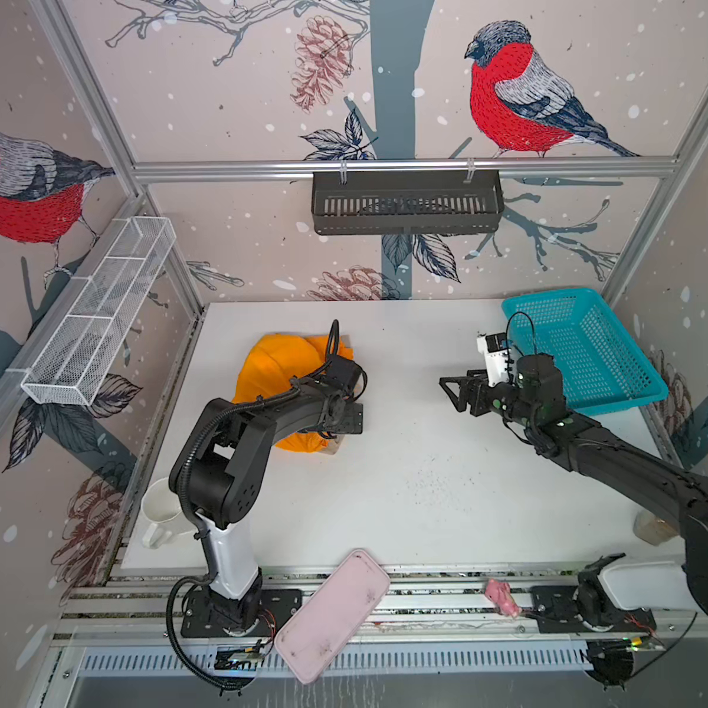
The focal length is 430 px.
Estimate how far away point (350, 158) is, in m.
0.955
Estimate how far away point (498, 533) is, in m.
0.857
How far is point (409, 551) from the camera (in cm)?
80.9
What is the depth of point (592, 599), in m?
0.651
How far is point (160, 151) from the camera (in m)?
0.925
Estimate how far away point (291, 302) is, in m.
1.266
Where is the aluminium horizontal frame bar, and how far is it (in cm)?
(145, 170), 93.8 cm
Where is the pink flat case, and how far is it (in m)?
(312, 642), 0.685 m
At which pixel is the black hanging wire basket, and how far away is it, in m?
(469, 200), 0.952 m
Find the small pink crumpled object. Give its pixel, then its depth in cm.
(501, 593), 72.9 cm
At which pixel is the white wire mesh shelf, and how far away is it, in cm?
(69, 369), 70.4 cm
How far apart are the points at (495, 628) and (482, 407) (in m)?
0.375
